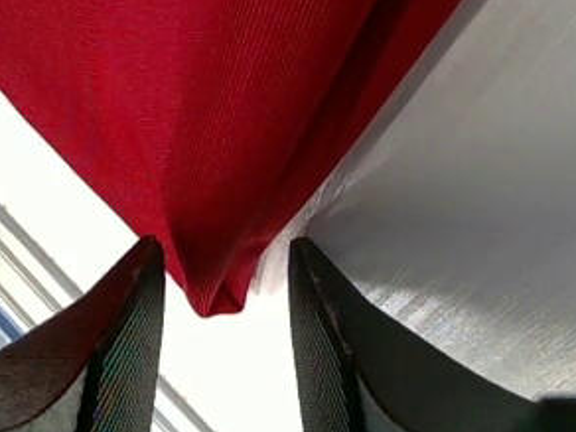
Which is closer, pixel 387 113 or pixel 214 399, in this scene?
pixel 387 113

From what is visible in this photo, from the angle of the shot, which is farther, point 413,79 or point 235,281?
point 235,281

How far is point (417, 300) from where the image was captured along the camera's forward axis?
0.452 ft

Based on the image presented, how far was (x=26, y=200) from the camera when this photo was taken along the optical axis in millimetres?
227

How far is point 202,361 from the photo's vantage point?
0.206 metres

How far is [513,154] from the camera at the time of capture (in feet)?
0.355

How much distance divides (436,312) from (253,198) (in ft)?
0.122

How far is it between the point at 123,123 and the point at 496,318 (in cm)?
7.9

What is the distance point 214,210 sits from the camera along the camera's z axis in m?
0.143

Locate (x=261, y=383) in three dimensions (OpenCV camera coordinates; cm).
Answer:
(-0.7, 4.0, 19.1)

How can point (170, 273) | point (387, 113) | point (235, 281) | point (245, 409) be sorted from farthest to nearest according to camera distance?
point (245, 409) → point (170, 273) → point (235, 281) → point (387, 113)

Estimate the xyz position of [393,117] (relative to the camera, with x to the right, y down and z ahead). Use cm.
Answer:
(1.6, -1.5, 11.8)

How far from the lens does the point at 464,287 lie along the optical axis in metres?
0.128

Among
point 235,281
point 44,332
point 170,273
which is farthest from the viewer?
point 170,273

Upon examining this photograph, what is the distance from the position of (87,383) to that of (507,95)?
64mm

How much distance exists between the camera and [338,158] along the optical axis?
12.7 cm

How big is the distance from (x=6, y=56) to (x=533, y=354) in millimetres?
127

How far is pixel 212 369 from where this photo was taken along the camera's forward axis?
8.05 inches

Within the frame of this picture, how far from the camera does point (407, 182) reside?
0.124m

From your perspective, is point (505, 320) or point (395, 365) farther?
point (505, 320)

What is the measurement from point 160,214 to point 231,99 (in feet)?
0.140

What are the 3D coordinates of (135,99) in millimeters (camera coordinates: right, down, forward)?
(-29, -22, 146)
